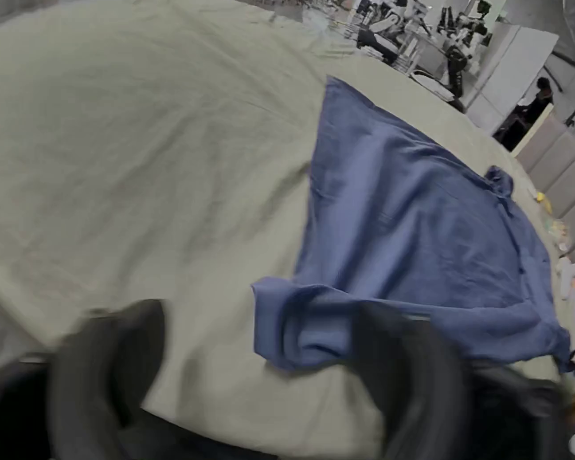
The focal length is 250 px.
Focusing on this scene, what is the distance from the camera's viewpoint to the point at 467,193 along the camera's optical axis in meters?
0.388

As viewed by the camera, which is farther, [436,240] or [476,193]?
[476,193]

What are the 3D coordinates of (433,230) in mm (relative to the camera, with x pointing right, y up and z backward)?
(176, -6, -275)

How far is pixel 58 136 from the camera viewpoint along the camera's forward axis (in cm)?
15.6

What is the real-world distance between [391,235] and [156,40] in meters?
0.461

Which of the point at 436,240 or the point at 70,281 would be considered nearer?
the point at 70,281

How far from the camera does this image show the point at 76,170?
152 mm

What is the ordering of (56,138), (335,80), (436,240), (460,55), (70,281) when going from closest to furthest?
1. (70,281)
2. (56,138)
3. (436,240)
4. (335,80)
5. (460,55)

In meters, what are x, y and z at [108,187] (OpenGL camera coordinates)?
(-0.136, 0.028, -0.158)

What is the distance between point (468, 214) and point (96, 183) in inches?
18.89

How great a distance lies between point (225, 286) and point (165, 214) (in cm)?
6.8

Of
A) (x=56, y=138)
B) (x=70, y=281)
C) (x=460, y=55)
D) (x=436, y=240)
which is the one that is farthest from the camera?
(x=460, y=55)

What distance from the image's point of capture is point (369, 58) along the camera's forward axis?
73.7cm

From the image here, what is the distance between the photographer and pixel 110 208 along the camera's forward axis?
0.500ft

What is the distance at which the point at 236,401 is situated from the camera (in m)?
0.127

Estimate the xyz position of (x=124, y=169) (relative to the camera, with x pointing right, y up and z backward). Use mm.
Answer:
(-132, 46, -171)

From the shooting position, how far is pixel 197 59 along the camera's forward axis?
30.3cm

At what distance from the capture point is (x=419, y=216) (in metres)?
0.273

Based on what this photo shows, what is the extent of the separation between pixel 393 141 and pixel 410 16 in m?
4.044

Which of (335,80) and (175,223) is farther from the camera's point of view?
(335,80)

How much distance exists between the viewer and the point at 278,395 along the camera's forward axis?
0.453 feet

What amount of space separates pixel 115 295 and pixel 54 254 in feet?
0.176

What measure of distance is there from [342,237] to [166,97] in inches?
9.39
